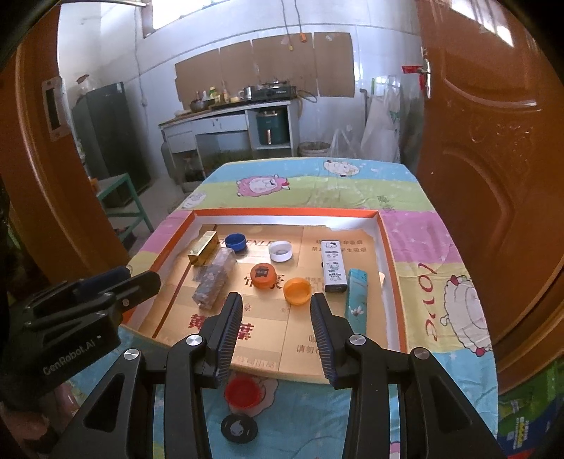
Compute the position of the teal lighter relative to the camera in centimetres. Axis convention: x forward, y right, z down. (20.8, 8.0, 6.1)
